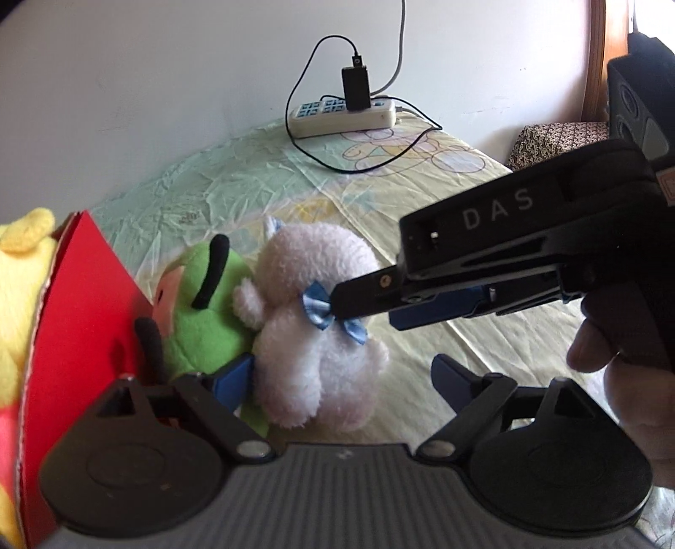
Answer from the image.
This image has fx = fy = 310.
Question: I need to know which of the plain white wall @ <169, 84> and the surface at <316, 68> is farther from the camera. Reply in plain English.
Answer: Given the plain white wall @ <169, 84> and the surface at <316, 68>, the farther one from the lens is the surface at <316, 68>.

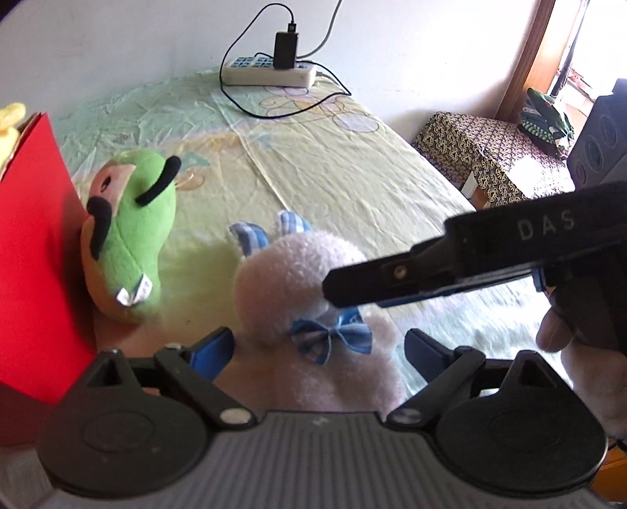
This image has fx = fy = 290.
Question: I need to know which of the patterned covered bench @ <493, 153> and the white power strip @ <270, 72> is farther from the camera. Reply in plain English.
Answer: Given the patterned covered bench @ <493, 153> and the white power strip @ <270, 72>, the farther one from the lens is the patterned covered bench.

